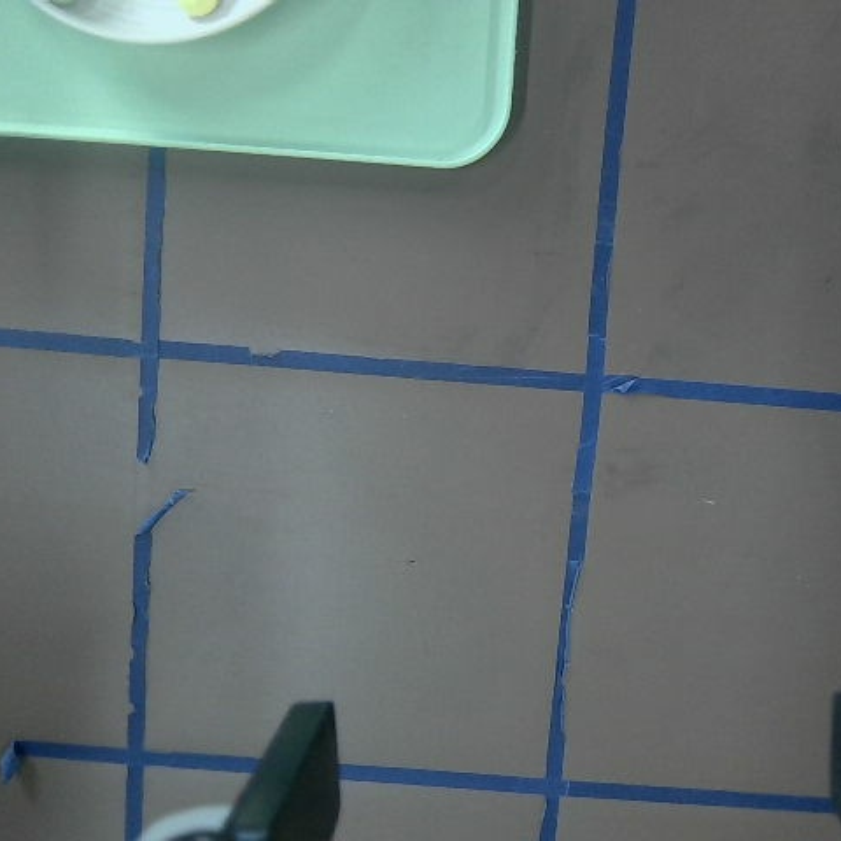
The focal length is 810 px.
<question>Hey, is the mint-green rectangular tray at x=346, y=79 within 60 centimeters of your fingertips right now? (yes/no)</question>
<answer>yes</answer>
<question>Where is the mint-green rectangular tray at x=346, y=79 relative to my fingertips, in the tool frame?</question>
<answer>left 10.5 centimeters / up 20.8 centimeters / forward 28.6 centimeters</answer>
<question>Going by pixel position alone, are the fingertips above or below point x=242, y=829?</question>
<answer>above</answer>
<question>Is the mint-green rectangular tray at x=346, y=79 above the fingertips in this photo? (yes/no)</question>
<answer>yes</answer>
